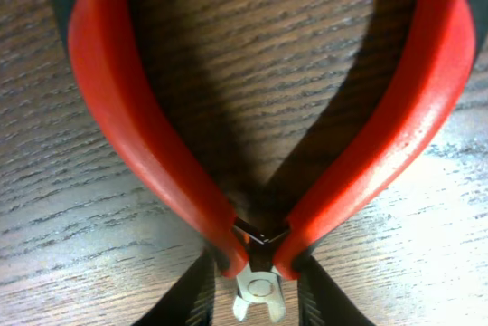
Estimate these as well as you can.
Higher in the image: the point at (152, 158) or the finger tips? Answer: The point at (152, 158) is higher in the image.
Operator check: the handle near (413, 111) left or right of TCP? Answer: Right for the handle near (413, 111).
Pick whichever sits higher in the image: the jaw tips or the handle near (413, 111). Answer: The handle near (413, 111) is higher in the image.
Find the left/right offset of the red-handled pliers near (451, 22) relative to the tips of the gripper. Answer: About 34 millimetres to the right.
